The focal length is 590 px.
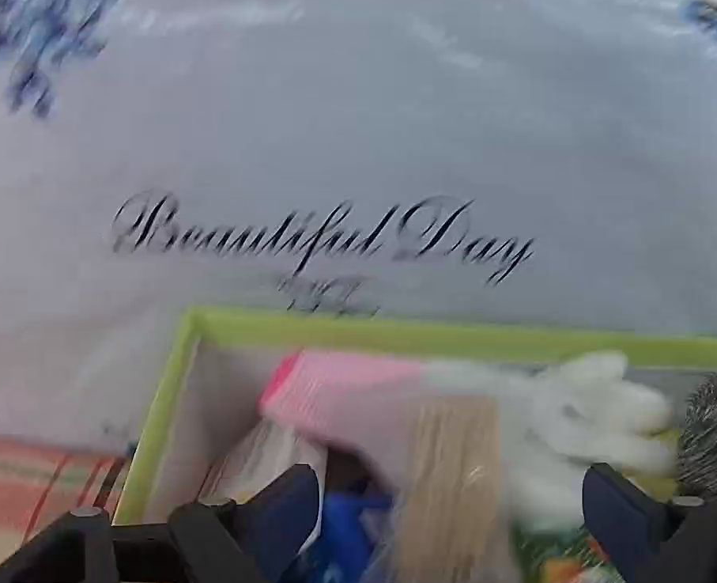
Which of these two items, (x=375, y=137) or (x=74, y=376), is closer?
(x=375, y=137)

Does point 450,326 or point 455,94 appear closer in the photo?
point 455,94

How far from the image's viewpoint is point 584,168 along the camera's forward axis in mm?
218

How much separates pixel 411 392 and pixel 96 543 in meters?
0.143

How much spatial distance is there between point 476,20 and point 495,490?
16.3cm

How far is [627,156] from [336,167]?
0.379ft

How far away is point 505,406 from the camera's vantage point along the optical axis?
214 mm

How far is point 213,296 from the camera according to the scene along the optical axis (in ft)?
0.816

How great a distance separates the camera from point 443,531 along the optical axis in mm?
167

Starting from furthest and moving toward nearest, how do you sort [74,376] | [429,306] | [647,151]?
[74,376], [429,306], [647,151]

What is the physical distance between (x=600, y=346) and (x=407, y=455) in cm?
11.6

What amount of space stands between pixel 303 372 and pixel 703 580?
0.168m

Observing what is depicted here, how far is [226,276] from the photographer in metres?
0.244

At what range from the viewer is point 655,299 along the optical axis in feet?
0.813

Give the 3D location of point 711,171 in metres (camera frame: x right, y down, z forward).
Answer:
(0.149, -0.054, 0.215)

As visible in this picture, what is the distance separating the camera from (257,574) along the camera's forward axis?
76 mm

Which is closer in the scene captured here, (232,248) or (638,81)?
(638,81)

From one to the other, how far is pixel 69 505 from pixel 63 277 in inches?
4.51

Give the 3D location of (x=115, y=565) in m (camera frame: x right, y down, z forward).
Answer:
(-0.038, 0.040, 0.077)

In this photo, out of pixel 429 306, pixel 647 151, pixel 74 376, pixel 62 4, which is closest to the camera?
pixel 62 4

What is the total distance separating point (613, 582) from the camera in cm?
16.7

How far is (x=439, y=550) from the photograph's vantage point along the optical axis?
0.533 ft

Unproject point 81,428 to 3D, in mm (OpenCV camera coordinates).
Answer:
(-155, 72, 294)
